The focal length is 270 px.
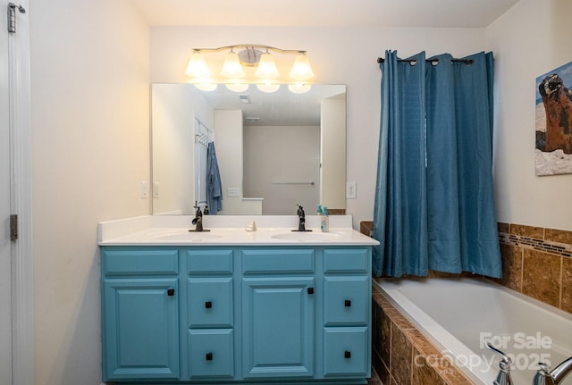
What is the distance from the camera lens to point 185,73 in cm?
198

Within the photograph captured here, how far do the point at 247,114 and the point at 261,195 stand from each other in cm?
62

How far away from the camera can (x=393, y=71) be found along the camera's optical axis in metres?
1.86

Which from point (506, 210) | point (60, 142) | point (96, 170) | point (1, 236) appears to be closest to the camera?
point (1, 236)

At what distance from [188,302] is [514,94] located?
2391 millimetres

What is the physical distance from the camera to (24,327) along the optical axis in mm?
1026

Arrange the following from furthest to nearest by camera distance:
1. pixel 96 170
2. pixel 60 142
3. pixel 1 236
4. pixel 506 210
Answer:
pixel 506 210 → pixel 96 170 → pixel 60 142 → pixel 1 236

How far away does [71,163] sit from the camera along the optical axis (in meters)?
1.25

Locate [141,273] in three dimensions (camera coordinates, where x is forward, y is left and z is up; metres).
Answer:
(1.46, 0.79, -0.45)

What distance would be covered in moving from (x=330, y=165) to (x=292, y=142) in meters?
0.34

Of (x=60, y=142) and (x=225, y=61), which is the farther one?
(x=225, y=61)

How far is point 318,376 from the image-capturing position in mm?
1507

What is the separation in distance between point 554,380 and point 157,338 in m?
1.65

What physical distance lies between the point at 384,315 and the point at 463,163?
1178 mm

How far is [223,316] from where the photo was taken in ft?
4.83

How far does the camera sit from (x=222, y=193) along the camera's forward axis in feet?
6.68

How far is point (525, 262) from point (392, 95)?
1360 mm

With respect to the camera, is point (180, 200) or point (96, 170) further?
point (180, 200)

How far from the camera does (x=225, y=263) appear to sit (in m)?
1.47

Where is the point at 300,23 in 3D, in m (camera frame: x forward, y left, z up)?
(1.95, -0.11, 1.23)

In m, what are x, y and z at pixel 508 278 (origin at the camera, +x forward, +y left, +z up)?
(1.80, -1.50, -0.58)

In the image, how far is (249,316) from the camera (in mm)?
1482

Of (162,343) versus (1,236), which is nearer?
(1,236)
